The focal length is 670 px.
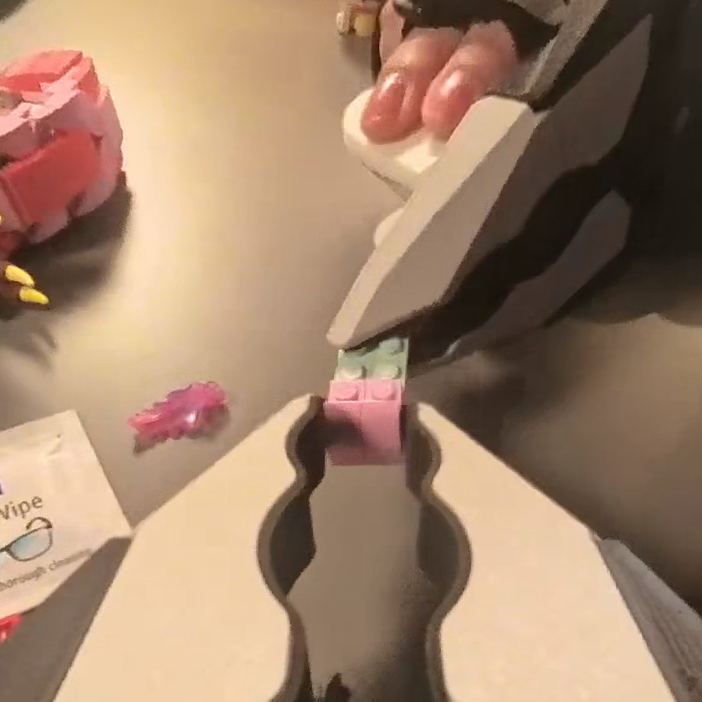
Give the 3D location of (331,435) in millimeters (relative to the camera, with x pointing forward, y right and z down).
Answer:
(140, -4, 19)

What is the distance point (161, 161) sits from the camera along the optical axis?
0.266 m

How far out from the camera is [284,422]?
12.2 centimetres

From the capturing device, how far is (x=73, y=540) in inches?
6.38

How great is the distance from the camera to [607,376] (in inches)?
9.00

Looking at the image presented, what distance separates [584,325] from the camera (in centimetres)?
24.3

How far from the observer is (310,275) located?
239 millimetres

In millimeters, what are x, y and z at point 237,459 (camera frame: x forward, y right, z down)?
(112, -19, 19)

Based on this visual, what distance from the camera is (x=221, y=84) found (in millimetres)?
305

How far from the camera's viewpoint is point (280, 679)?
0.226ft

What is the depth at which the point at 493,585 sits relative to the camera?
8.3cm

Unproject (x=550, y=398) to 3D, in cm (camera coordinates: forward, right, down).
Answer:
(21.8, 6.5, 1.7)
